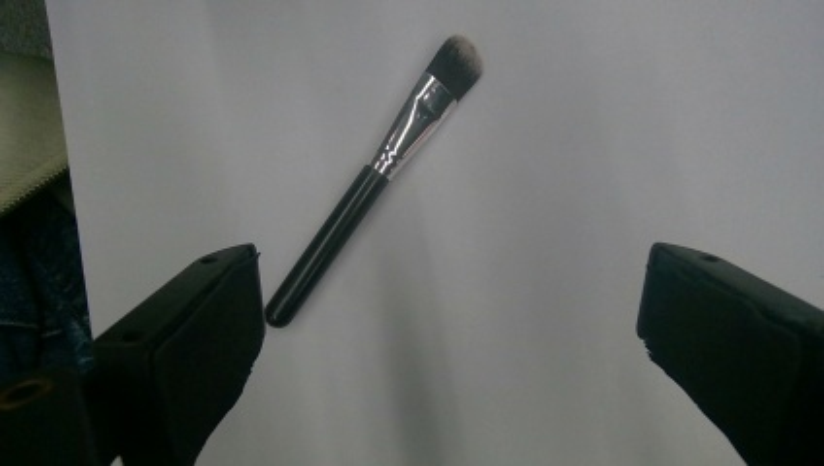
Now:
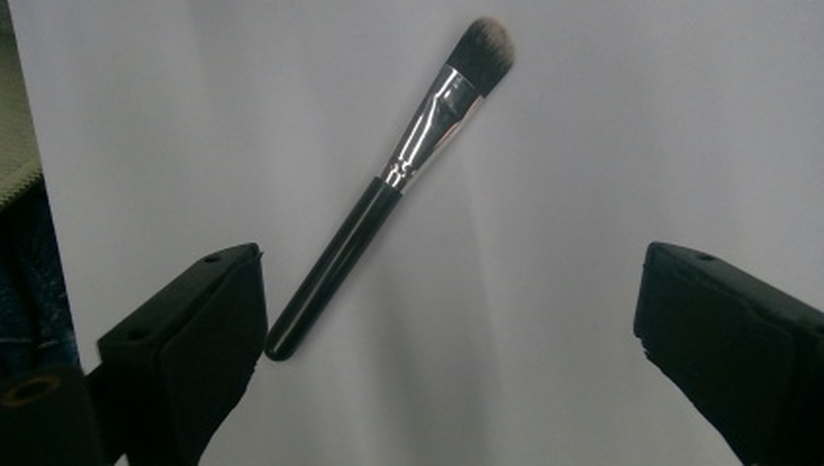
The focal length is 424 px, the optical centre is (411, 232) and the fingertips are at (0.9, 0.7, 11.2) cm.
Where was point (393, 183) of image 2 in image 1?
[380, 169]
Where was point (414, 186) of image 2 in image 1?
[399, 174]
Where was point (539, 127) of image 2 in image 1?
[505, 126]
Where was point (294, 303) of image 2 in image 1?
[294, 272]
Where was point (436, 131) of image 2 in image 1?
[417, 127]
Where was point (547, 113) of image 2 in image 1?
[511, 115]
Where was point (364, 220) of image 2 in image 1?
[354, 202]
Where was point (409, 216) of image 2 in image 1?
[395, 200]
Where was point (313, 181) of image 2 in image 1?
[311, 170]
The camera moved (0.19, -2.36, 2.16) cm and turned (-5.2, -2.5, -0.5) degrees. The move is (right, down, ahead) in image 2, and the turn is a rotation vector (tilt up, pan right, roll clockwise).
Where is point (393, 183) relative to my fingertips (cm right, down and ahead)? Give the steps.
Same point in image 1: (380, 169)
Lens distortion: small
Corrected for the turn = (380, 169) rotated by (5.2, 2.5, 0.5) degrees = (399, 129)
Disparity in y = 129 - 183 = -54 px
Pixels from centre = 129 - 232 = -103 px
Depth = (focal length * move down - pixels from centre * move ahead) / disparity = (424 * (-2.36) - (-103) * 2.16) / (-54) = (-1000.64 - (-222.48)) / (-54) = -778.16 / (-54) = 14.4 cm
Right of the camera = (x - centre x) * depth / focal length = (393 - 411) * 14.4 / 424 = -0.6 cm
Down from the camera = (y - centre y) * depth / focal length = (183 - 232) * 14.4 / 424 = -1.7 cm
Offset = (right, down, depth) - fingertips = (-0.6, -1.7, 14.4) - (0.9, 0.7, 11.2) = (-1.5, -2.4, 3.2) cm
Would closing now pinch that exact spot? no
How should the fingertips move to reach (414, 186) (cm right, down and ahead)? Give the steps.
Same point in image 1: (399, 174)
Lens distortion: small
Corrected for the turn = (399, 174) rotated by (5.2, 2.5, 0.5) degrees = (418, 134)
Disparity in y = 134 - 186 = -52 px
Pixels from centre = 134 - 232 = -98 px
Depth = (focal length * move down - pixels from centre * move ahead) / disparity = (424 * (-2.36) - (-98) * 2.16) / (-52) = (-1000.64 - (-211.68)) / (-52) = -788.96 / (-52) = 15.2 cm
Right of the camera = (x - centre x) * depth / focal length = (414 - 411) * 15.2 / 424 = 0.1 cm
Down from the camera = (y - centre y) * depth / focal length = (186 - 232) * 15.2 / 424 = -1.6 cm
Offset = (right, down, depth) - fingertips = (0.1, -1.6, 15.2) - (0.9, 0.7, 11.2) = (-0.8, -2.3, 4.0) cm
Would closing now pinch that exact spot? no
